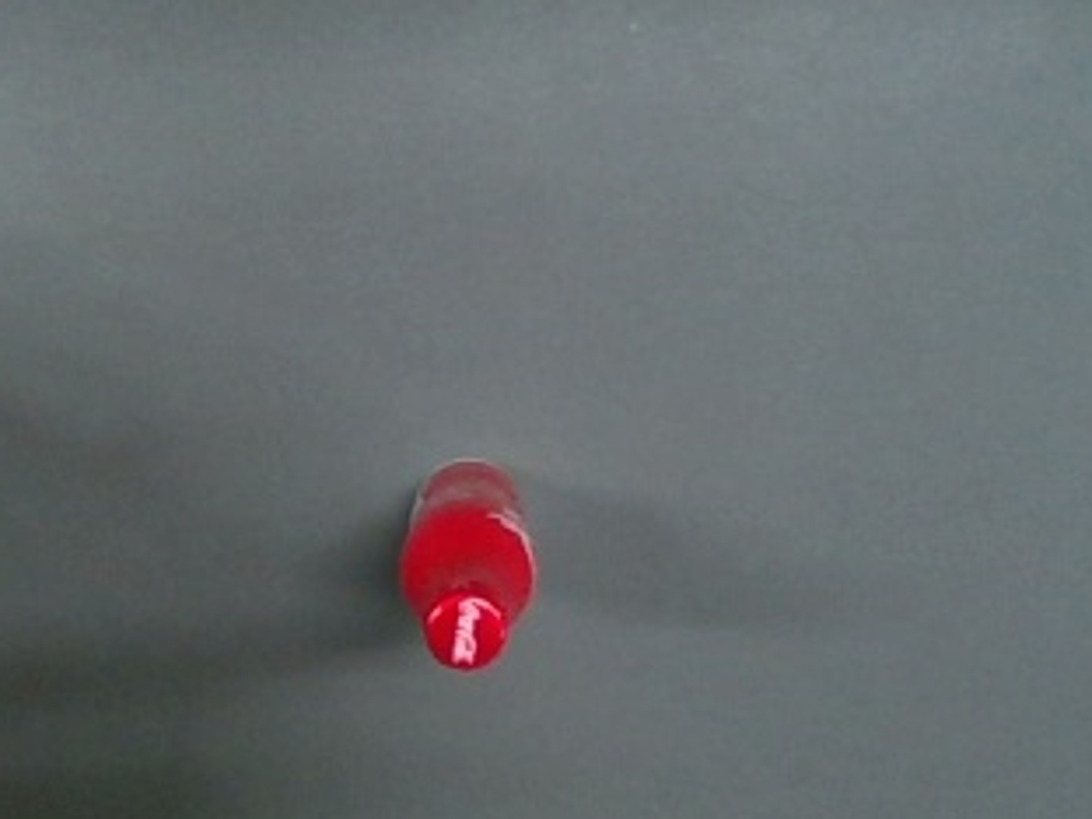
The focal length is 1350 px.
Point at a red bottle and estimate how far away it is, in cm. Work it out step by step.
Pixel: (467, 558)
Endpoints: (404, 567), (533, 567)
Size in pixels = 533 - 404 = 129 px
Physical size ≈ 4.8 cm
Distance from the camera = focal length * physical size / size in pixels = 1350 * 4.8 / 129 = 50.2 cm
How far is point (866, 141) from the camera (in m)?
0.59
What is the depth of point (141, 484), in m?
0.63
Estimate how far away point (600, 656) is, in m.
0.64
